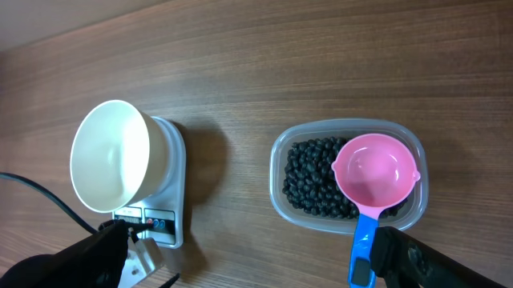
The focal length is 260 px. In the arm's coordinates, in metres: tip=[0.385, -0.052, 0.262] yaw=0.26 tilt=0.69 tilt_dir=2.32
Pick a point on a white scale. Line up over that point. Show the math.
White scale: at (166, 210)
Going straight down, the gripper lands at: (323, 205)
Offset right in the picture ≈ -0.255 m
Offset up in the picture ≈ -0.019 m
Picture right, in the arm's axes = (cos(yaw), sin(yaw)) = (cos(0.26), sin(0.26)) = (0.966, 0.257)
Picture up, in the arm's axes = (-sin(yaw), cos(yaw)) = (-0.257, 0.966)
Move = offset right · picture right + offset up · picture up = -0.255 · (0.966, 0.257) + (-0.019) · (-0.257, 0.966) = (-0.241, -0.084) m
Goal = tip + move = (0.385, -0.052) + (-0.241, -0.084) = (0.144, -0.136) m
Distance to move = √((-0.241)² + (-0.084)²) = 0.255 m
Lined up already (within 0.02 m)? 0.255 ≥ 0.02, so no
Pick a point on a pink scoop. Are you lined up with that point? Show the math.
Pink scoop: at (376, 170)
Going straight down, the gripper lands at: (323, 205)
Offset right in the picture ≈ 0.057 m
Offset up in the picture ≈ 0.039 m
Picture right, in the arm's axes = (cos(yaw), sin(yaw)) = (cos(0.26), sin(0.26)) = (0.966, 0.257)
Picture up, in the arm's axes = (-sin(yaw), cos(yaw)) = (-0.257, 0.966)
Move = offset right · picture right + offset up · picture up = 0.057 · (0.966, 0.257) + 0.039 · (-0.257, 0.966) = (0.045, 0.052) m
Goal = tip + move = (0.385, -0.052) + (0.045, 0.052) = (0.430, 0.000) m
Distance to move = √(0.045² + 0.052²) = 0.069 m
Lined up (within 0.02 m)? 0.069 ≥ 0.02, so no
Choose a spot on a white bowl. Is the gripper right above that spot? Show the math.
White bowl: at (108, 156)
Going straight down, the gripper lands at: (323, 205)
Offset right in the picture ≈ -0.357 m
Offset up in the picture ≈ 0.068 m
Picture right, in the arm's axes = (cos(yaw), sin(yaw)) = (cos(0.26), sin(0.26)) = (0.966, 0.257)
Picture up, in the arm's axes = (-sin(yaw), cos(yaw)) = (-0.257, 0.966)
Move = offset right · picture right + offset up · picture up = -0.357 · (0.966, 0.257) + 0.068 · (-0.257, 0.966) = (-0.362, -0.026) m
Goal = tip + move = (0.385, -0.052) + (-0.362, -0.026) = (0.023, -0.078) m
Distance to move = √((-0.362)² + (-0.026)²) = 0.363 m
Lined up (within 0.02 m)? 0.363 ≥ 0.02, so no
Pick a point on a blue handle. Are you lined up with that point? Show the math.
Blue handle: at (362, 248)
Going straight down, the gripper lands at: (323, 205)
Offset right in the picture ≈ 0.038 m
Offset up in the picture ≈ -0.039 m
Picture right, in the arm's axes = (cos(yaw), sin(yaw)) = (cos(0.26), sin(0.26)) = (0.966, 0.257)
Picture up, in the arm's axes = (-sin(yaw), cos(yaw)) = (-0.257, 0.966)
Move = offset right · picture right + offset up · picture up = 0.038 · (0.966, 0.257) + (-0.039) · (-0.257, 0.966) = (0.047, -0.028) m
Goal = tip + move = (0.385, -0.052) + (0.047, -0.028) = (0.432, -0.080) m
Distance to move = √(0.047² + (-0.028)²) = 0.055 m
Lined up (within 0.02 m)? 0.055 ≥ 0.02, so no
